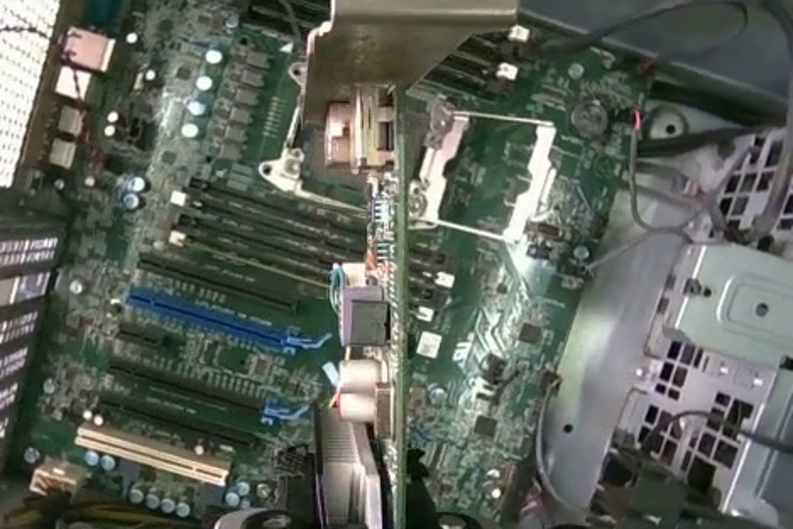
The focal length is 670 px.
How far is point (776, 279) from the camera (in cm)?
29.9
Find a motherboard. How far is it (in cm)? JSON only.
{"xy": [188, 364], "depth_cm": 37.4}
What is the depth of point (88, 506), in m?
0.357
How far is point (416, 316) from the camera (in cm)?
35.8
